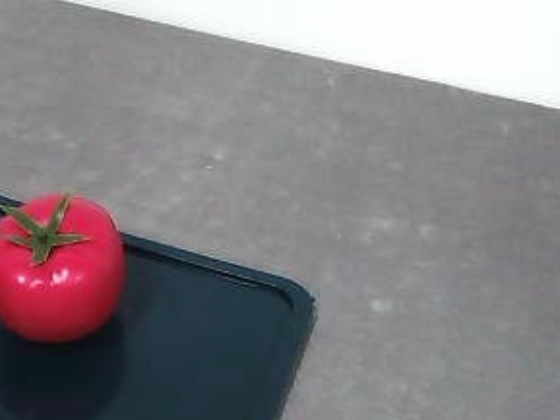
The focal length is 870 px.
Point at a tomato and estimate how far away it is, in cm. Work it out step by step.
Location: (55, 268)
Opposite edges: (54, 196), (54, 341)
Size in the image = 341 − 196 = 145 px
True size ≈ 8.2 cm
Distance from the camera = focal length × true size ÷ size in the image = 870 × 8.2 ÷ 145 = 49.2 cm
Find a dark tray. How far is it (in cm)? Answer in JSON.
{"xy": [190, 370], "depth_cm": 48.3}
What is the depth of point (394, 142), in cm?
66.2
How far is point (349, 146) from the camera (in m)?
0.66
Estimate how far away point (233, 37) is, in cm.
76.7
